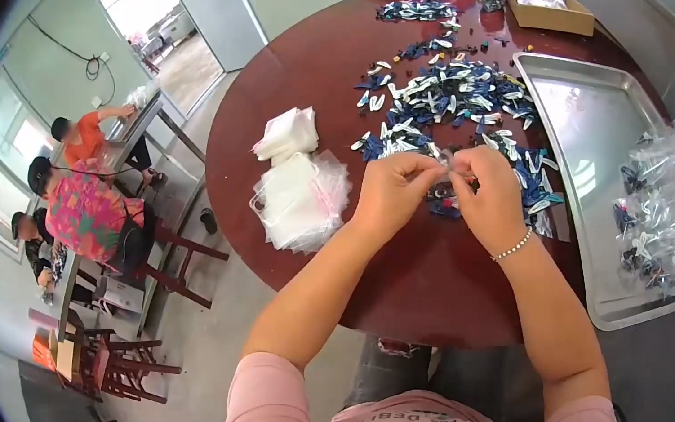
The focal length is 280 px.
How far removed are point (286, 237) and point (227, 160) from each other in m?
0.261

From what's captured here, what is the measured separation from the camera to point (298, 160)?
50.0 centimetres

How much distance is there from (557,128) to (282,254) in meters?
0.573

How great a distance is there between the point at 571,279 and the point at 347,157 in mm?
413

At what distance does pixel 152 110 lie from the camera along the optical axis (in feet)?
4.420

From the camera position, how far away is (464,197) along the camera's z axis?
0.930 feet

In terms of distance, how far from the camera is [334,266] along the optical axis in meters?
0.294

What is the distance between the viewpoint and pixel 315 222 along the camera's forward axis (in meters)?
0.442

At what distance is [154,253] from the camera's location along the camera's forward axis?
1.572 m

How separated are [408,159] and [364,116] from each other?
0.283m

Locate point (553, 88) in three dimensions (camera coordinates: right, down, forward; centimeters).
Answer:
(46.5, -28.4, 43.1)

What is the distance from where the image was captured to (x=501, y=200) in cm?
24.7

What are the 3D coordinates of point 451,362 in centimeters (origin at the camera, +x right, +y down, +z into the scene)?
(26.2, 36.5, 54.7)

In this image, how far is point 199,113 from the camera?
293.1 cm

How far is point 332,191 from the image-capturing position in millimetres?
462

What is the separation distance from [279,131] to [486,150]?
41.0 centimetres

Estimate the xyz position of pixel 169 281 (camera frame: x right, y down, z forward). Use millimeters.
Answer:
(-1149, 447, 1571)

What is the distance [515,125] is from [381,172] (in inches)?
13.22
